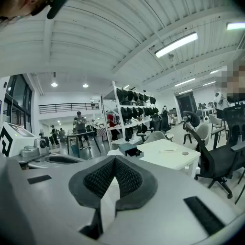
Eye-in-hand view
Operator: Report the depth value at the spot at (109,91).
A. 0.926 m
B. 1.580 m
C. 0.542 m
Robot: B
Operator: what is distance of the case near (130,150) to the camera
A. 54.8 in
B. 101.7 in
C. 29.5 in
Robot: C
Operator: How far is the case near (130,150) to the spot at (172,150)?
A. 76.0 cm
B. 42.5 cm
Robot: B
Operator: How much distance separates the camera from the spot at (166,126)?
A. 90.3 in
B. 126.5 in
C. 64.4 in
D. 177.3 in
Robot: B
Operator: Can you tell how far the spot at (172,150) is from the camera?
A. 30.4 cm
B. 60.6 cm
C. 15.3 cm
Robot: B
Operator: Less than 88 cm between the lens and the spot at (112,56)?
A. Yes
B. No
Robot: B
